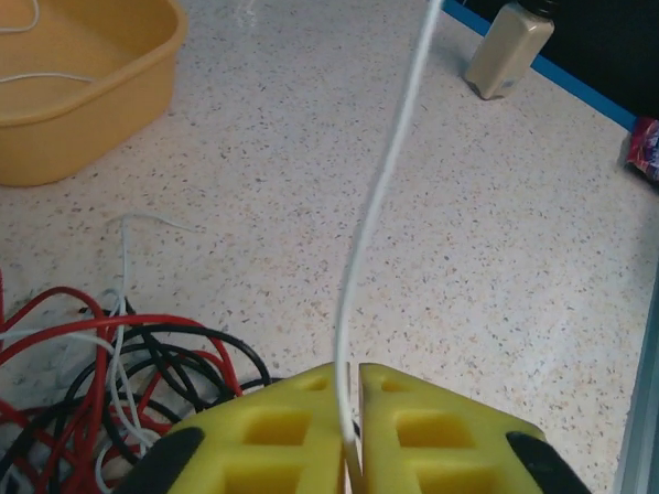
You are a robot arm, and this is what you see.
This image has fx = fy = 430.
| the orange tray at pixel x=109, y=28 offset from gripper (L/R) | Left 18 cm. |
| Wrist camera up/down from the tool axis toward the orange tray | Up. |
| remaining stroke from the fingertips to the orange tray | 28 cm. |
